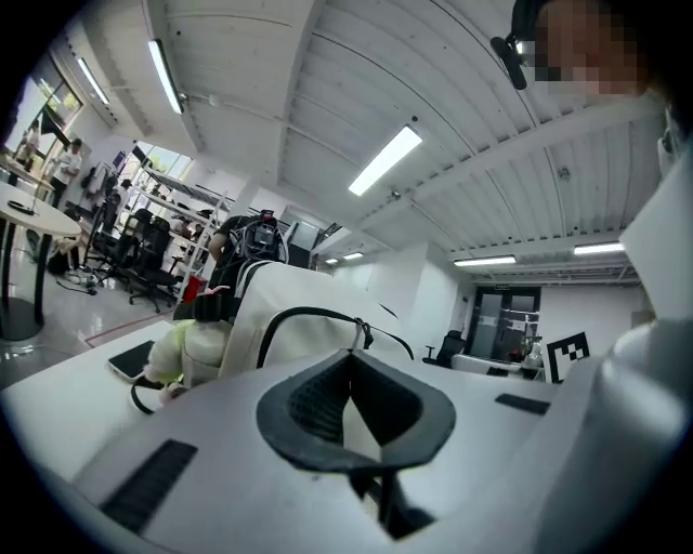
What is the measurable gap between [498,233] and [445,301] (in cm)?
190.2

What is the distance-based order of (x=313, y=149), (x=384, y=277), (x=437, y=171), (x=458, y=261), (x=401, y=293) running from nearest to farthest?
(x=437, y=171)
(x=313, y=149)
(x=458, y=261)
(x=401, y=293)
(x=384, y=277)

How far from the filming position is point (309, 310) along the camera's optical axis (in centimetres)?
19.4

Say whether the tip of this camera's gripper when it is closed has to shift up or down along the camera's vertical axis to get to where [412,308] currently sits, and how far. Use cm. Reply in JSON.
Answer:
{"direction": "down", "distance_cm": 68.8}

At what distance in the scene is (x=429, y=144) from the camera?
1.423 meters

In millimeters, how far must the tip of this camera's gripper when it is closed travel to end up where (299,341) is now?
89

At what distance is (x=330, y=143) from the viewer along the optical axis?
1.867 m

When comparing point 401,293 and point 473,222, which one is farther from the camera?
point 401,293

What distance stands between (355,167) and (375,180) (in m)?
0.673

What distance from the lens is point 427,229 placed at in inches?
120.47

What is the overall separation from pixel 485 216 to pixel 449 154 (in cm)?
124.2

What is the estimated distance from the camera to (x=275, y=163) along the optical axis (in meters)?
2.258

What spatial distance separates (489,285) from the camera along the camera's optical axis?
12.189ft

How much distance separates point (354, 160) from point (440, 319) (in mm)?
3581

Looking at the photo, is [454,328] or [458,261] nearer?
[458,261]

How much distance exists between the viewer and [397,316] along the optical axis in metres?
3.363

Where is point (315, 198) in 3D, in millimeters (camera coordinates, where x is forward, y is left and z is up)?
(3251, 705, 1551)

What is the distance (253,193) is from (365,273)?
3.616 metres

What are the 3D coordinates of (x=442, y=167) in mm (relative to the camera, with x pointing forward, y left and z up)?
(1629, -1125, 1270)

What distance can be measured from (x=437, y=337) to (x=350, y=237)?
10.436ft

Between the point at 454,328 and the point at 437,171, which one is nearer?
the point at 437,171

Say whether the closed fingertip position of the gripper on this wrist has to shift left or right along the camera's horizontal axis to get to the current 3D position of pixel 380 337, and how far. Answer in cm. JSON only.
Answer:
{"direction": "right", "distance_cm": 4.0}

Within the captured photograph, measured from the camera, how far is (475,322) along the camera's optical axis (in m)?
3.830

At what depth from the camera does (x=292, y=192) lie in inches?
120.99

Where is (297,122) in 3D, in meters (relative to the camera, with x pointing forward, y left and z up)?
(1.628, 0.669, 1.928)

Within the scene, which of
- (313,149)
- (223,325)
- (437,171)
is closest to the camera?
(223,325)

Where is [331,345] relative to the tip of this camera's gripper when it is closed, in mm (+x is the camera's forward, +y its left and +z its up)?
(79, 29, -37)
